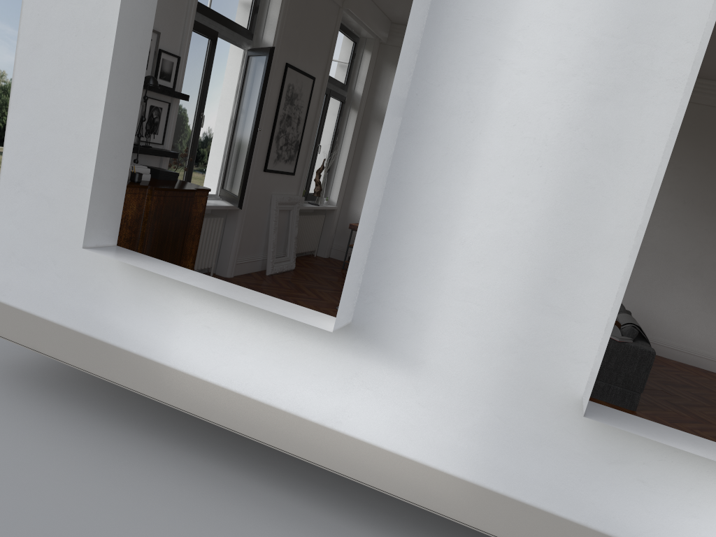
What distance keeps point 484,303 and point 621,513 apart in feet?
4.15

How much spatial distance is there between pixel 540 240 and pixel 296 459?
243cm

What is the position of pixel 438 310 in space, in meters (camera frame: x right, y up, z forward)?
(0.43, -0.15, 3.33)

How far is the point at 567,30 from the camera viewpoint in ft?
9.78

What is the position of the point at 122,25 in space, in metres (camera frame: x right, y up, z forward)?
(-1.31, 1.43, 3.46)

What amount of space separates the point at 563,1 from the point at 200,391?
2.97 m

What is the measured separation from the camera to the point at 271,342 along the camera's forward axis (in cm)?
367

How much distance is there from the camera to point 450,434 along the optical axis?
3.39 m

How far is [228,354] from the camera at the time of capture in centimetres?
378

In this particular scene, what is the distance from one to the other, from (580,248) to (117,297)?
2.82m

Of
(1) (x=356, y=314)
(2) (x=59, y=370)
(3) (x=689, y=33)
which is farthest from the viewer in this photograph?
(2) (x=59, y=370)

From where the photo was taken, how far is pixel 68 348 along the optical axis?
4.16 metres

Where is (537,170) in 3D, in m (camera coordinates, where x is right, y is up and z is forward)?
(0.90, 0.55, 3.10)

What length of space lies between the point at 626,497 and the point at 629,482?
0.26ft

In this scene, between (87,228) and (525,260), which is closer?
(525,260)

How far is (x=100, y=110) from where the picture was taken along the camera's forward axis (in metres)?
3.88

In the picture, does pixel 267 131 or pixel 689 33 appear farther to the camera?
pixel 267 131

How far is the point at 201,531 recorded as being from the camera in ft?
11.3

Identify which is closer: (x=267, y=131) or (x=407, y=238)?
(x=407, y=238)

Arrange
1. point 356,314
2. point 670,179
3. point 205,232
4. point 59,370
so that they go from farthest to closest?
point 670,179, point 205,232, point 59,370, point 356,314

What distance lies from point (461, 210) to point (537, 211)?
38 cm

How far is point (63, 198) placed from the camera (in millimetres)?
4041

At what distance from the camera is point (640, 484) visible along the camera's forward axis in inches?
122
